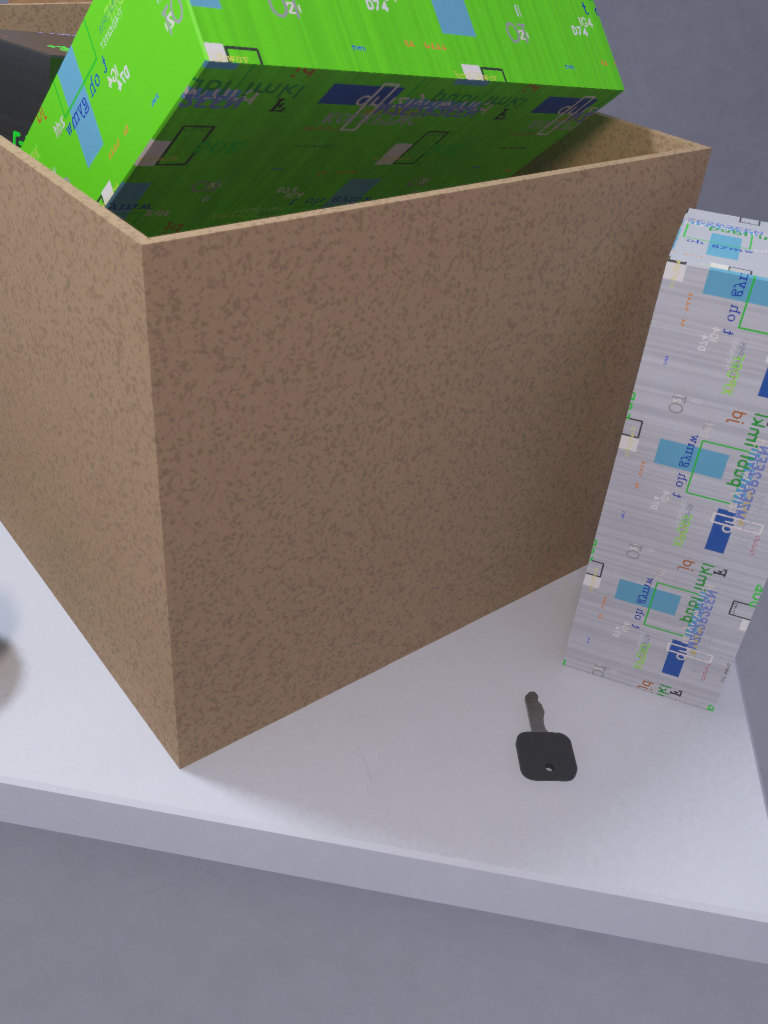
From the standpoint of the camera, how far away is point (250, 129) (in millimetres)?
330

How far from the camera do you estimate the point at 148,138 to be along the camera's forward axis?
0.317 meters

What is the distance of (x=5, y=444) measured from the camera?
449 mm

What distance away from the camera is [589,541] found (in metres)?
0.507

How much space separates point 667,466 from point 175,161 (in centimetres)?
21.9

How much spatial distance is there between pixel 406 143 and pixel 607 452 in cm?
18.0

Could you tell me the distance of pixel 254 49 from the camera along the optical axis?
0.291 meters

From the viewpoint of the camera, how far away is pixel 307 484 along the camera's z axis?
1.142ft

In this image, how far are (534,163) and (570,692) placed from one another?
26.0cm

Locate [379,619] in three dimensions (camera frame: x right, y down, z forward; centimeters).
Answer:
(-0.2, 4.8, 42.1)

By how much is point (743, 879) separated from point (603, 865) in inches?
2.14

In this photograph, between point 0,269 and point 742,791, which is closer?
point 0,269

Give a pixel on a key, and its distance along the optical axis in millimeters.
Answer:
[544, 748], 407 millimeters

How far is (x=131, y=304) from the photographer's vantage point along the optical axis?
0.277 metres

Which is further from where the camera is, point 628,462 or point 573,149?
point 573,149

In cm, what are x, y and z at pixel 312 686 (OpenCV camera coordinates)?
(-3.1, 7.7, 41.5)

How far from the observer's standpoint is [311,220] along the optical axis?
0.290 m

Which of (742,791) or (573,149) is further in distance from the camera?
(573,149)
